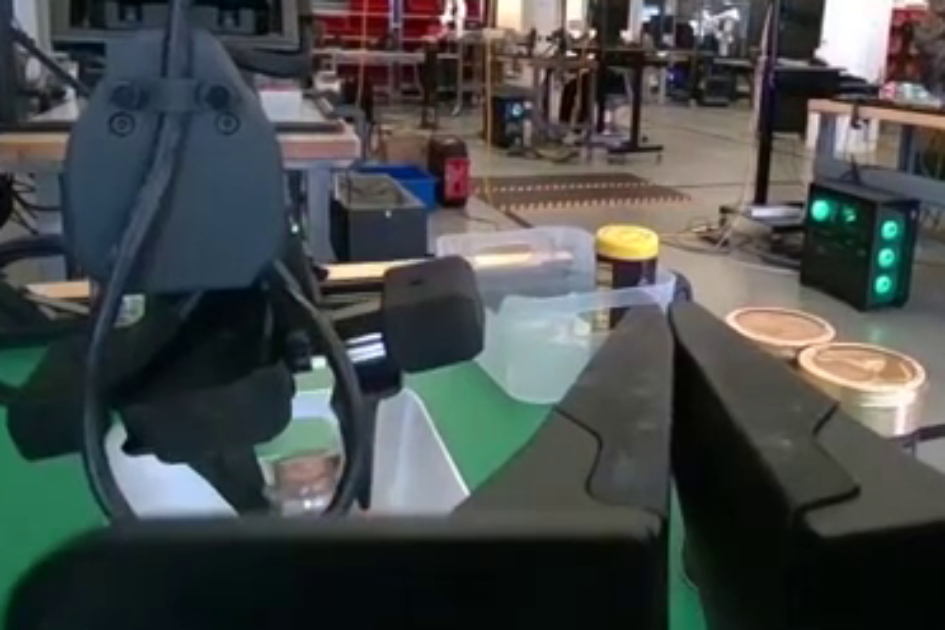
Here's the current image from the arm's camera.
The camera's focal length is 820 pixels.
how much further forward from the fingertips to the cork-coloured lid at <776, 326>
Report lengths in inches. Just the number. 11.9
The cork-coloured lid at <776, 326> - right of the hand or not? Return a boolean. True
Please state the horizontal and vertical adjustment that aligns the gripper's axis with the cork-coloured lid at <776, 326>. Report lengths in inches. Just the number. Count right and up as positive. [3.9, -6.5]
